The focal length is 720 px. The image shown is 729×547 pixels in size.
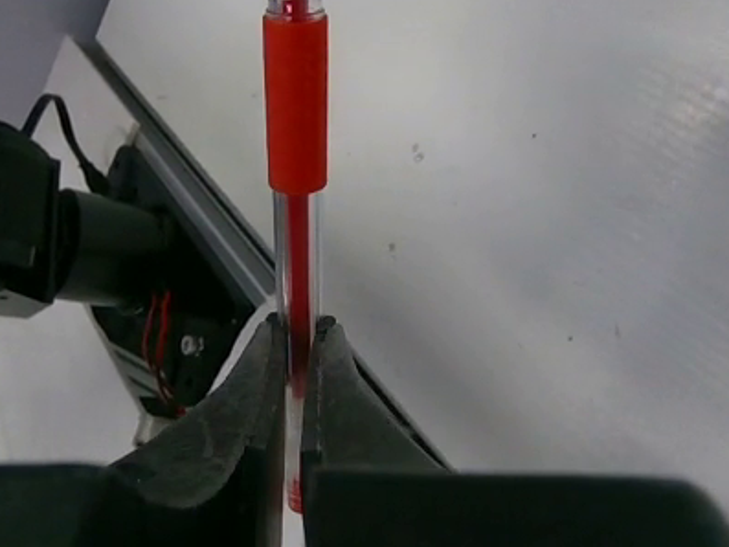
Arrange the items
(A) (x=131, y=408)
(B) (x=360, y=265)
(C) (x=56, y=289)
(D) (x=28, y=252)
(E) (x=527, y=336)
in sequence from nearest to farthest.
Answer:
(E) (x=527, y=336)
(B) (x=360, y=265)
(D) (x=28, y=252)
(C) (x=56, y=289)
(A) (x=131, y=408)

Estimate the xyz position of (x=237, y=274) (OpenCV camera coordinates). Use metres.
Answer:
(-0.065, 0.000, 0.368)

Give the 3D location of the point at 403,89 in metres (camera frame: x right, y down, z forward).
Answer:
(0.016, -0.080, 0.310)

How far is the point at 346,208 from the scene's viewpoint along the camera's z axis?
1.065 ft

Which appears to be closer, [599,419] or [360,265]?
[599,419]

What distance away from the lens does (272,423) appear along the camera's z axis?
0.311 ft

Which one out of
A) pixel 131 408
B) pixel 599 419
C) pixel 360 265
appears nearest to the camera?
pixel 599 419

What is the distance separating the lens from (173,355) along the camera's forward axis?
397 mm

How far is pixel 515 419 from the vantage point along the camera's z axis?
0.248m

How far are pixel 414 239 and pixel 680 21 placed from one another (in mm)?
122

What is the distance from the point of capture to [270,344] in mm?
129

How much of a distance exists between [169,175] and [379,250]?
0.186 m

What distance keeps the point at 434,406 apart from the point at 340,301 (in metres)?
0.069

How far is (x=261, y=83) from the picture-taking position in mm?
389

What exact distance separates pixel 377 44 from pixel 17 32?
1.362ft

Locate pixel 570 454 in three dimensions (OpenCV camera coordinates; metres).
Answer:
(0.064, 0.057, 0.232)

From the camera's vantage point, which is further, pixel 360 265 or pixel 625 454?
pixel 360 265

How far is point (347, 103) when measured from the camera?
13.18 inches

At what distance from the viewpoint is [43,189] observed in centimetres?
34.5

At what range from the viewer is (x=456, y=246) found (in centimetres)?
27.7

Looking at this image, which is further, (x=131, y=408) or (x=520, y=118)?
(x=131, y=408)

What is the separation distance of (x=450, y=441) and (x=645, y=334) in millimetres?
81

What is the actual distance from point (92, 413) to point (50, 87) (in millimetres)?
311
